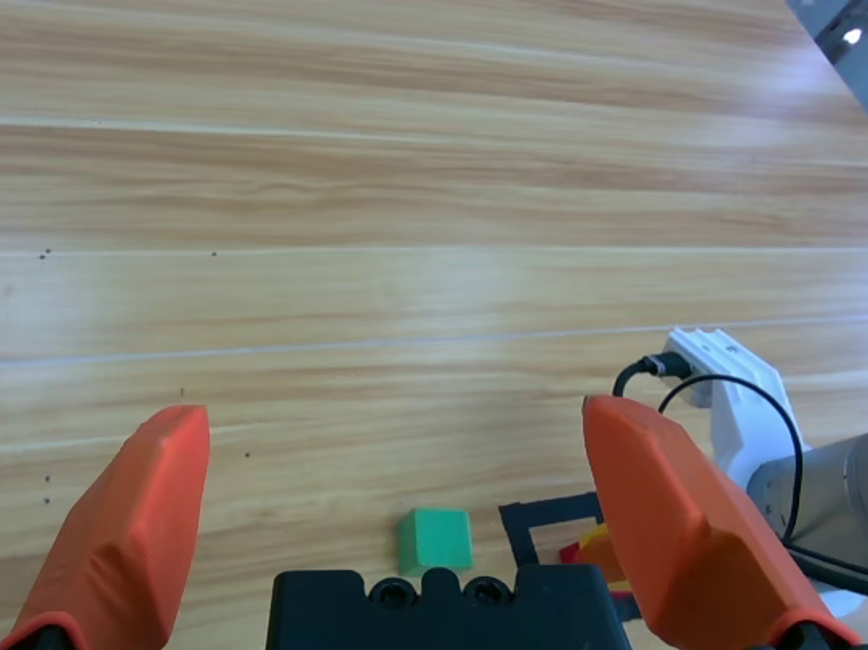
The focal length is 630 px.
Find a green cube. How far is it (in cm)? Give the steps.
Position in the image: (433, 535)
Endpoints: (399, 542), (471, 539)
Size in pixels = sqrt((471 - 399)**2 + (542 - 539)**2) = 72 px
Actual size ~ 5.1 cm
Distance from the camera = focal length * actual size / size in pixels = 630 * 5.1 / 72 = 44.6 cm
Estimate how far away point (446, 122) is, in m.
0.692
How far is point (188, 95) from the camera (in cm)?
62.0
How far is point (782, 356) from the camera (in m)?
0.648
